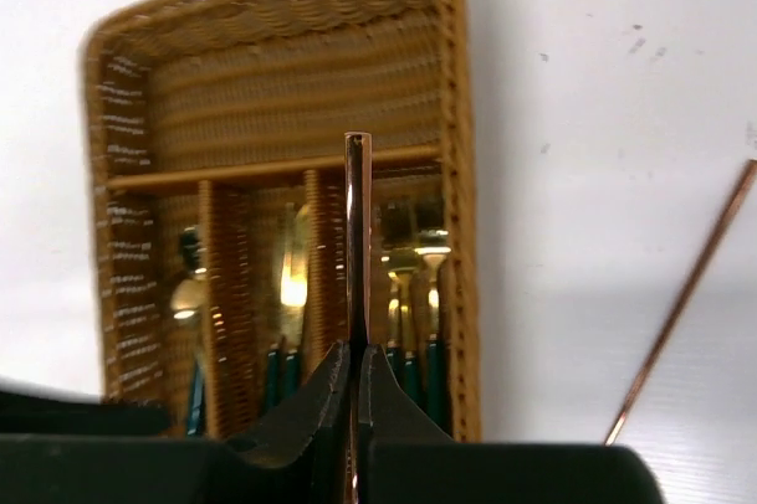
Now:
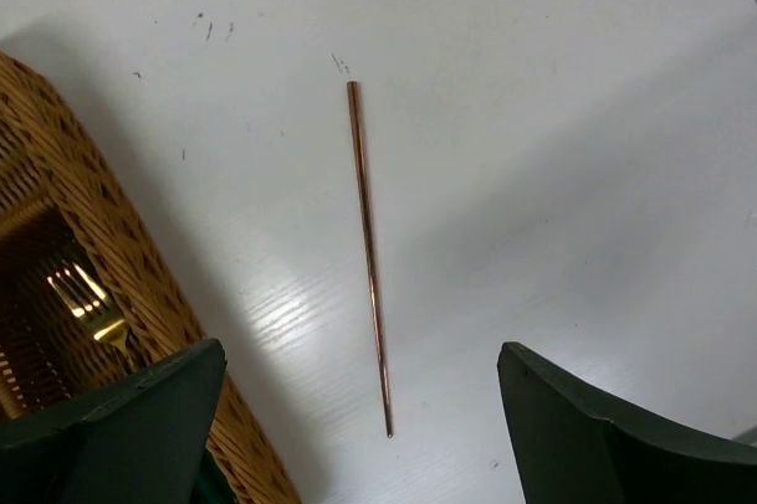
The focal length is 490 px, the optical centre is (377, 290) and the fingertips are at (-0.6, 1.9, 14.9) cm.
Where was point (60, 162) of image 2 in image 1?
[464, 120]
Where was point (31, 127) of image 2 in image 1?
[459, 80]
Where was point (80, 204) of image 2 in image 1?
[462, 163]
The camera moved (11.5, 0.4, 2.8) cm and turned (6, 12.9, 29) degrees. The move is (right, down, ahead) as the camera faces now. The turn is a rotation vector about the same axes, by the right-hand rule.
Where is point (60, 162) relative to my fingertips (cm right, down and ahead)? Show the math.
Same point in image 1: (464, 120)
Lens distortion: small
Without the rotation = (464, 120) rotated by (-6, -12.9, -29) degrees = (278, 180)
Disparity in x = 278 - 60 = 218 px
Pixels from centre = 278 - 377 = -99 px
Depth = (focal length · move right - pixels from centre · move ahead) / disparity = (490 · 11.5 - (-99) · 2.8) / 218 = (5635 - (-277.2)) / 218 = 5912.2 / 218 = 27.1 cm
Right of the camera ≈ -17.8 cm
Down from the camera ≈ -7.3 cm
Offset = (right, down, depth) - fingertips = (-17.8, -7.3, 27.1) - (-0.6, 1.9, 14.9) = (-17.2, -9.2, 12.2) cm
Between the fingers? no
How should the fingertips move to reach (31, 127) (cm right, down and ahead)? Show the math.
Same point in image 1: (459, 80)
Lens distortion: small
Without the rotation = (459, 80) rotated by (-6, -12.9, -29) degrees = (255, 149)
Disparity in x = 255 - 31 = 224 px
Pixels from centre = 255 - 377 = -122 px
Depth = (focal length · move right - pixels from centre · move ahead) / disparity = (490 · 11.5 - (-122) · 2.8) / 224 = (5635 - (-341.6)) / 224 = 5976.6 / 224 = 26.7 cm
Right of the camera ≈ -19.2 cm
Down from the camera ≈ -9.1 cm
Offset = (right, down, depth) - fingertips = (-19.2, -9.1, 26.7) - (-0.6, 1.9, 14.9) = (-18.6, -11.0, 11.8) cm
Between the fingers? no
